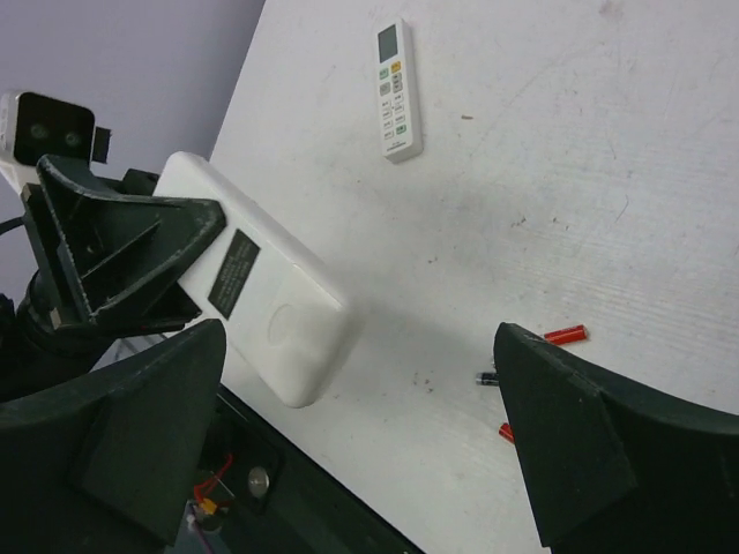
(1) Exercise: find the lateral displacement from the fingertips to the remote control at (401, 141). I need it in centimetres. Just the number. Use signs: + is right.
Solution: +3.4
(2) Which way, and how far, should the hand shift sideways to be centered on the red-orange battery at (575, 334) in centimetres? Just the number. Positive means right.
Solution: +14.2
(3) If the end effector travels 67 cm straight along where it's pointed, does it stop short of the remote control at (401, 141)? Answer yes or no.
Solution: No.
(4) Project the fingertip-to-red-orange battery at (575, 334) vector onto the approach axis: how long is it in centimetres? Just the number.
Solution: 8.4
